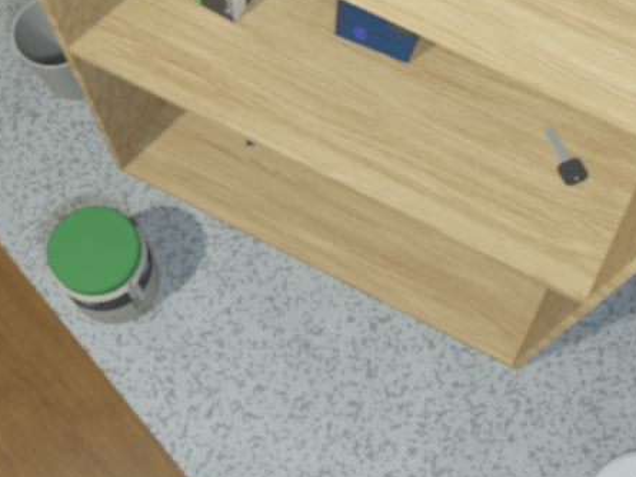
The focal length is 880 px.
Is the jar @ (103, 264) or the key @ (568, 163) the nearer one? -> the key
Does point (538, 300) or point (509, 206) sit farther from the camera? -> point (538, 300)
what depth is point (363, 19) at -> 0.674 m
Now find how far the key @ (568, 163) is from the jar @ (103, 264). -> 0.404 m
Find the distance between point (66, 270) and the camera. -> 0.777 m
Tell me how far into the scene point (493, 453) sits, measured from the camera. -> 0.837 m
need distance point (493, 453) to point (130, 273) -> 0.382 m
